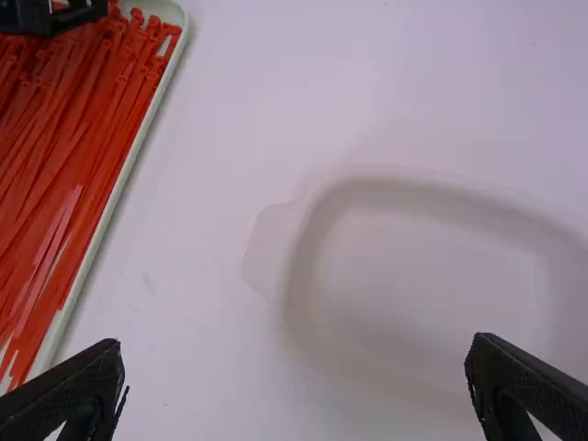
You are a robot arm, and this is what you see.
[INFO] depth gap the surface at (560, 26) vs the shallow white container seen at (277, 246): 6.4 cm.
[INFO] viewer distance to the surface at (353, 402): 23.9 cm.
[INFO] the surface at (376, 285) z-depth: 25.4 cm.
